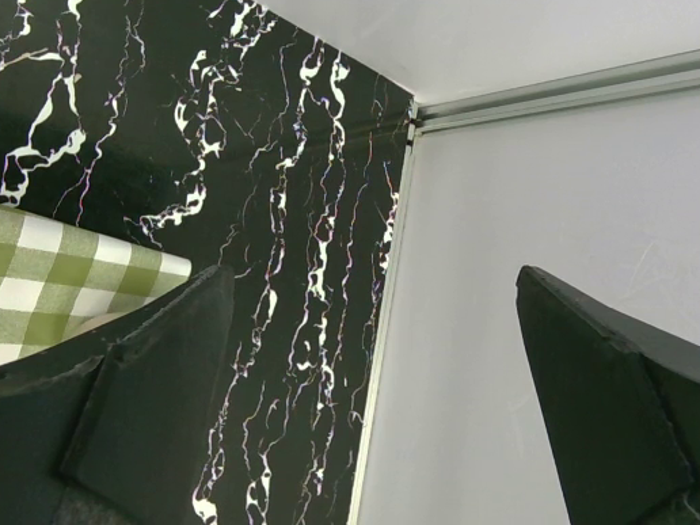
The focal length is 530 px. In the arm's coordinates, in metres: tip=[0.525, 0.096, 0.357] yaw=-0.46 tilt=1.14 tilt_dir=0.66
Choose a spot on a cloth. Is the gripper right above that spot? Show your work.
Cloth: pixel (25, 277)
Spot straight below the gripper: (71, 263)
Offset right in the image: about -0.028 m
Offset up in the image: about -0.009 m
Image right, in the arm's axes = (cos(yaw), sin(yaw)) = (cos(-0.46), sin(-0.46)) = (0.896, -0.444)
Image up, in the arm's axes = (-sin(yaw), cos(yaw)) = (0.444, 0.896)
Move = offset right * image right + offset up * image up = -0.028 * (0.896, -0.444) + (-0.009) * (0.444, 0.896) = (-0.029, 0.004) m
New position = tip + move = (0.525, 0.096) + (-0.029, 0.004) = (0.496, 0.100) m
Distance to move = sqrt((-0.029)^2 + 0.004^2) = 0.029 m
Lined up (within 0.02 m)? 0.029 >= 0.02, so no
